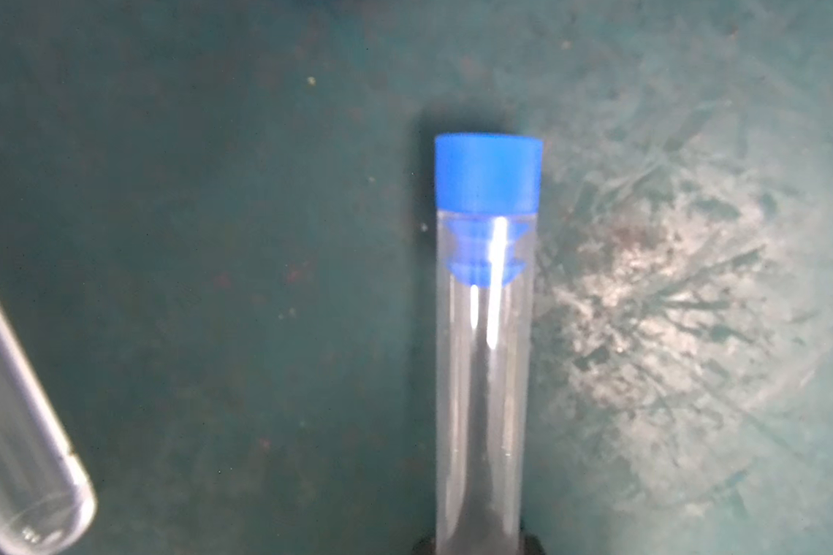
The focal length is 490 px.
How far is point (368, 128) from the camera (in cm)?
7.6
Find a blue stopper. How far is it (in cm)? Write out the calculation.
Position in the image: (484, 166)
Edge pixels: (436, 172), (540, 177)
Span in pixels = √((540 - 436)² + (177 - 172)²) = 104 px
True span ≈ 1.6 cm
Distance = focal length × true span / span in pixels = 490 × 1.6 / 104 = 7.5 cm
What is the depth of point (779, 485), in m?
0.094
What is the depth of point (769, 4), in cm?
7.5
